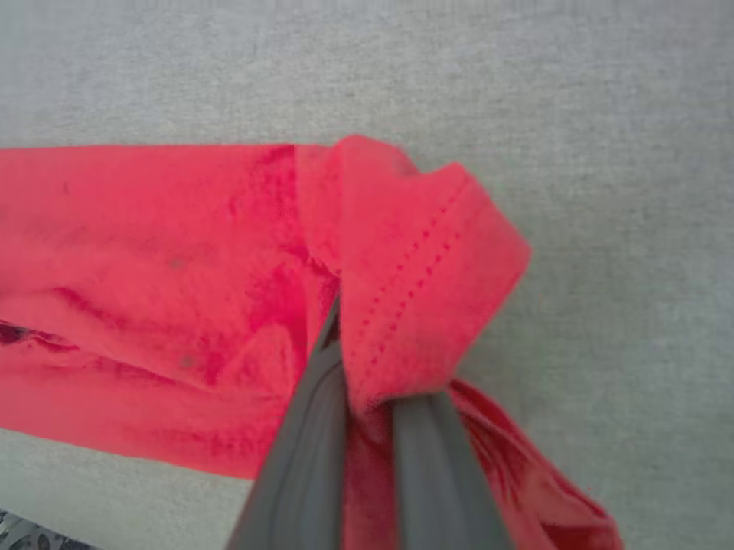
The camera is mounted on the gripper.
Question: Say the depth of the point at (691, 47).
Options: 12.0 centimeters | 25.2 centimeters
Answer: 12.0 centimeters

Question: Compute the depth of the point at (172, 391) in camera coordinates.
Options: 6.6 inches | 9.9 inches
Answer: 6.6 inches

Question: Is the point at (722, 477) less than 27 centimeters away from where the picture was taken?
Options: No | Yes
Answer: Yes

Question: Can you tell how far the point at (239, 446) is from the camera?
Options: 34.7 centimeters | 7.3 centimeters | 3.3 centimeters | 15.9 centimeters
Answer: 15.9 centimeters

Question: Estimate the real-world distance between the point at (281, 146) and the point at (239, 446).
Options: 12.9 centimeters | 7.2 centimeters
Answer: 12.9 centimeters

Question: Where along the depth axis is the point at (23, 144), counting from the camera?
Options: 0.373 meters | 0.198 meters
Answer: 0.198 meters

